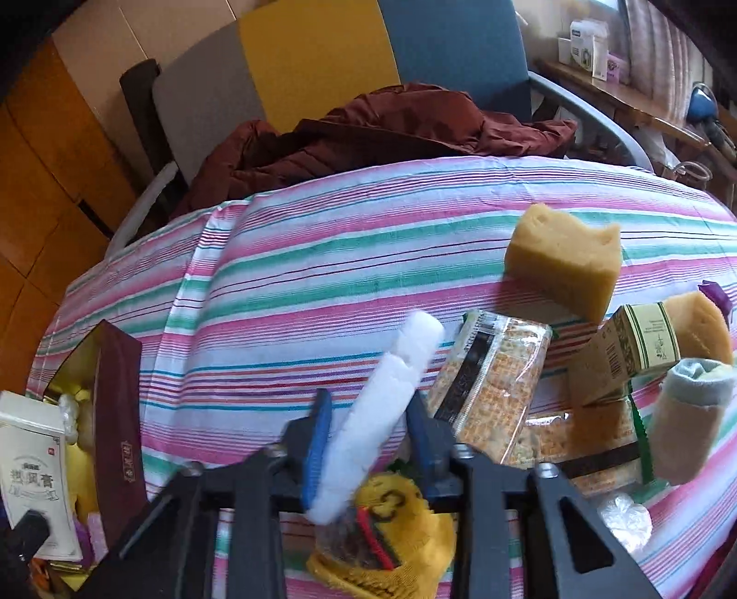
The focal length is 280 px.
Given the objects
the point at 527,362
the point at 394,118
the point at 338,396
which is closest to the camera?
the point at 527,362

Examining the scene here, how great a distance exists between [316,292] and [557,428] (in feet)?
0.591

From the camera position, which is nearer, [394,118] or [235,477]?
[235,477]

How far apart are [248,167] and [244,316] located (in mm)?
341

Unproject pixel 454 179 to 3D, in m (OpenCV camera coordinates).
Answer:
(0.085, -0.141, 0.242)

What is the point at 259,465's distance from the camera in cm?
6.9

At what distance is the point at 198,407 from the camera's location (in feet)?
0.589

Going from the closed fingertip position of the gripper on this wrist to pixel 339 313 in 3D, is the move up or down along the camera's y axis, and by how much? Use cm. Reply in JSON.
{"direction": "up", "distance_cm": 4.3}

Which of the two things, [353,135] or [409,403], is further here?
[353,135]

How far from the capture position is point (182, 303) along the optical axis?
24.3cm

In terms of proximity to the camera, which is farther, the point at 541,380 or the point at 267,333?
the point at 267,333

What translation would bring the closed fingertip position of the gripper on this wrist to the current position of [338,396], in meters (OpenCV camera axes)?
(-0.018, 0.007, 0.036)

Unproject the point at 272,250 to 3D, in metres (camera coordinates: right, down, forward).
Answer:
(-0.086, -0.066, 0.242)

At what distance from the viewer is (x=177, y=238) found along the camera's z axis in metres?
0.312

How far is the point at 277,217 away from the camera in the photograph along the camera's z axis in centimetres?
26.6

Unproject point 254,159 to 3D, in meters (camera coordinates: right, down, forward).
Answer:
(-0.193, -0.281, 0.398)

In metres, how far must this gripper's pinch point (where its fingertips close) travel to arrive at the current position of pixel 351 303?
0.084

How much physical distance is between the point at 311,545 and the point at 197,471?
0.101 metres

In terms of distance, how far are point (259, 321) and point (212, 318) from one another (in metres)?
0.054

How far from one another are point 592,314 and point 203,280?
34.2cm

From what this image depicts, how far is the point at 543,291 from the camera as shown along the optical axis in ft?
0.533

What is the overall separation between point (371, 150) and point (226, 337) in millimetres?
290

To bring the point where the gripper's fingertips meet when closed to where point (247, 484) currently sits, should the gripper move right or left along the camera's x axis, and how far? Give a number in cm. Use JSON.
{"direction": "left", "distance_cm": 3.3}

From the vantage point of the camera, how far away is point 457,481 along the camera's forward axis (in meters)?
0.071

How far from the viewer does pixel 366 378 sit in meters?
0.168

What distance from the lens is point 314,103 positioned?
1.915 feet

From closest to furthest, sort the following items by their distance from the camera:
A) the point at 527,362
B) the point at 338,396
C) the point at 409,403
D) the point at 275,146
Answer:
the point at 409,403 < the point at 527,362 < the point at 338,396 < the point at 275,146
